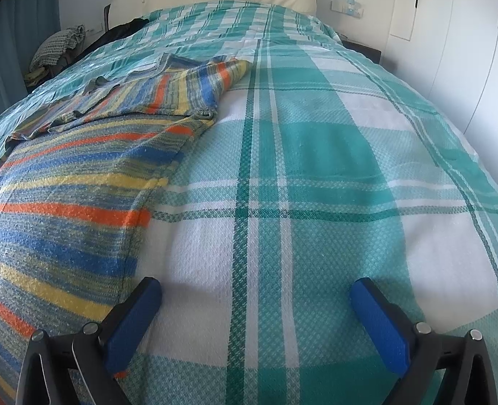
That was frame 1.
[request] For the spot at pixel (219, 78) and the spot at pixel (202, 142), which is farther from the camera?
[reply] The spot at pixel (219, 78).
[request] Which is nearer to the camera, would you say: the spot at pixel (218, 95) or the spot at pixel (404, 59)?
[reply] The spot at pixel (218, 95).
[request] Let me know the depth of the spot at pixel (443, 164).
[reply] Approximately 13.9 cm.
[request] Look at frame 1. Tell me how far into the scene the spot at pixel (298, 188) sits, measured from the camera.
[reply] Approximately 12.4 cm.
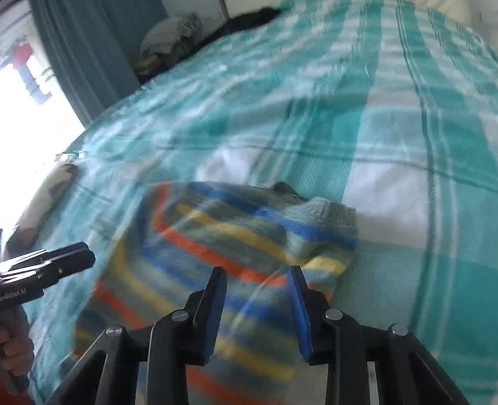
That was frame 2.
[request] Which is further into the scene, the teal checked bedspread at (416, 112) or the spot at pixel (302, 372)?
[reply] The teal checked bedspread at (416, 112).
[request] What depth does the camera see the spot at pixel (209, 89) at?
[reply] Approximately 45.7 cm.
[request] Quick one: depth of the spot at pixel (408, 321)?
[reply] Approximately 8.8 cm.
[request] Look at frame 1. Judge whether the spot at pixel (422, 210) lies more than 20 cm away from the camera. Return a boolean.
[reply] False
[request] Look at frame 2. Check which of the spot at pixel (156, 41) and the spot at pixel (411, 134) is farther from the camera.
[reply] The spot at pixel (156, 41).
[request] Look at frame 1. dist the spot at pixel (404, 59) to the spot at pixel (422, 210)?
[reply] Approximately 167.0 cm.
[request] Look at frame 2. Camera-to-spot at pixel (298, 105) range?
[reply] Approximately 25.8 cm.
